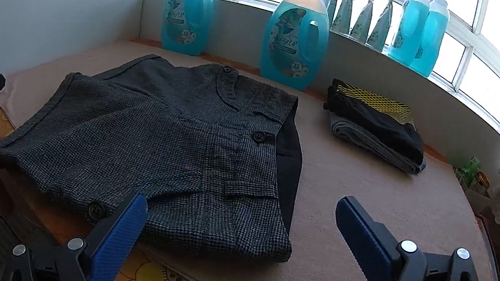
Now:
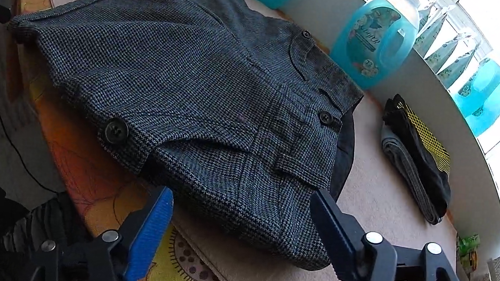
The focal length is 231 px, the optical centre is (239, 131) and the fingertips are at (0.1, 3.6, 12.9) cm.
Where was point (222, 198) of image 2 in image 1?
[182, 230]
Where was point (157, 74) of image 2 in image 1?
[112, 159]
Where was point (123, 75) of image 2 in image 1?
[88, 169]
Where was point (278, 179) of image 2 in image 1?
[230, 202]
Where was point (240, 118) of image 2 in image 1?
[185, 168]
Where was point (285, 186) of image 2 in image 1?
[237, 205]
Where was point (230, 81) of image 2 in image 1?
[170, 142]
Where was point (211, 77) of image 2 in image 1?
[154, 144]
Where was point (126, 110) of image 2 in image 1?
[98, 194]
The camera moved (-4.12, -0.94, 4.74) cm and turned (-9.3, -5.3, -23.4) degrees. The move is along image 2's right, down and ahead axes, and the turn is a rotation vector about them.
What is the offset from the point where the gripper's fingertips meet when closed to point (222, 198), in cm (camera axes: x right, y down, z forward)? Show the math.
In image 1: (182, 230)
Lens distortion: too large to triangulate
Depth by eye ≈ 13.0 cm
Right of the camera = (x - centre x) · depth / focal length = (222 - 239) · 13.0 / 231 = -1.0 cm
Down from the camera = (y - centre y) · depth / focal length = (198 - 131) · 13.0 / 231 = 3.8 cm
Offset = (right, down, depth) - fingertips = (-1.0, 3.8, 13.0) - (0.1, 3.6, 12.9) = (-1.1, 0.2, 0.1) cm
If I closed now, would that point be between the fingertips? yes
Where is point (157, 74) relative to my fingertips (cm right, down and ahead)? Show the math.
In image 1: (112, 159)
Lens distortion: too large to triangulate
Depth by eye ≈ 19.1 cm
Right of the camera ≈ -7.3 cm
Down from the camera ≈ -5.0 cm
Offset = (right, down, depth) - fingertips = (-7.3, -5.0, 19.1) - (0.1, 3.6, 12.9) = (-7.4, -8.6, 6.2) cm
If I closed now, would that point be between the fingertips? no
